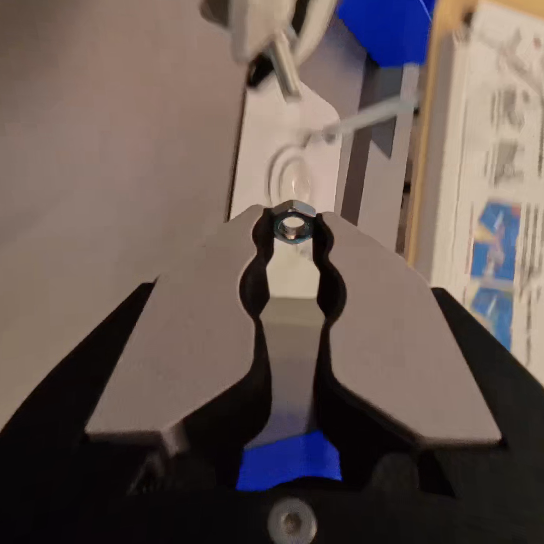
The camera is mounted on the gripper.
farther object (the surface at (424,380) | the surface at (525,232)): The surface at (525,232).
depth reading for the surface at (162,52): 28.9 centimetres.
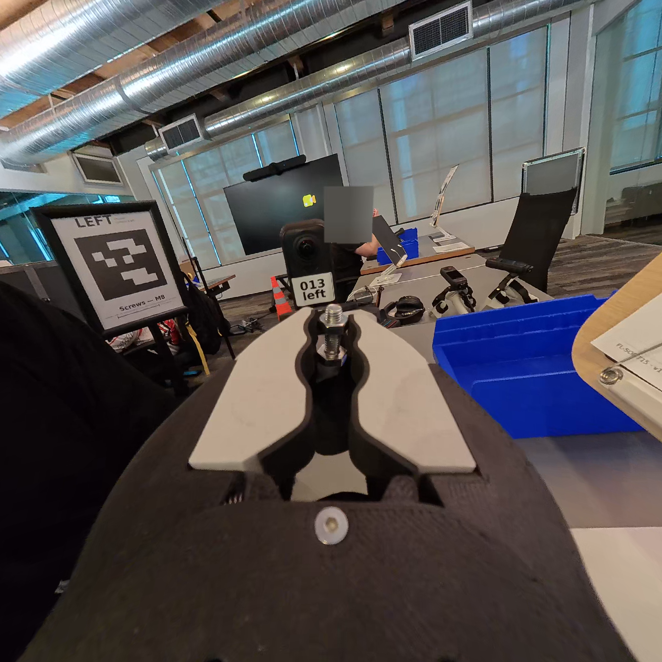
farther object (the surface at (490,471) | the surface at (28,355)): The surface at (28,355).
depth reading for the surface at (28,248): 429.4 centimetres.
